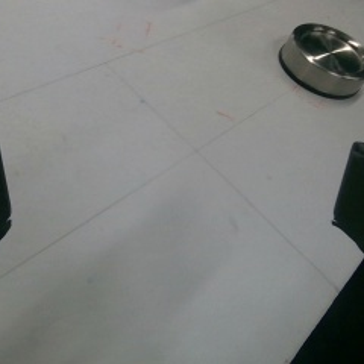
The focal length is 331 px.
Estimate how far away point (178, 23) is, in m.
0.276
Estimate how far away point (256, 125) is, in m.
0.227
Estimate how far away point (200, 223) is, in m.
0.176
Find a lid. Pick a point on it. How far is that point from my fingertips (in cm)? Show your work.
Where the fingertips would meet: pixel (166, 168), depth ~ 10.8 cm
Lid: pixel (325, 58), depth ~ 26.1 cm
Ahead = object depth - fingertip depth = 26.1 - 10.8 = 15.3 cm
Right of the fingertips ~ 13.4 cm
Down from the fingertips ~ -9.4 cm
Total distance = sqrt(ahead**2 + right**2 + down**2) = sqrt(15.3**2 + 13.4**2 + (-9.4)**2) = 22.4 cm
